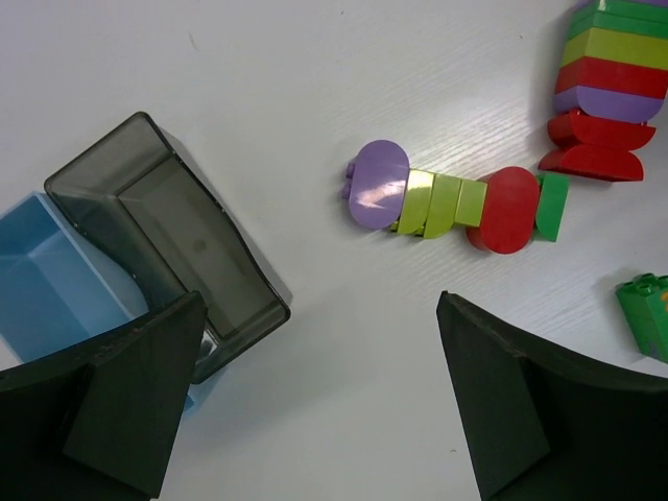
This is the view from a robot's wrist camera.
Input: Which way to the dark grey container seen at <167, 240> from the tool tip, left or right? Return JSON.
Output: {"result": "left"}
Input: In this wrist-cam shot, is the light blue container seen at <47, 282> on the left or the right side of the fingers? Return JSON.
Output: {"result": "left"}
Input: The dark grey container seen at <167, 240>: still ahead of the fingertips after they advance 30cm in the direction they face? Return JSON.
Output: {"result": false}
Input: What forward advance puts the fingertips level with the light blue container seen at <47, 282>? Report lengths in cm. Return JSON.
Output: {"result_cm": 10.3}
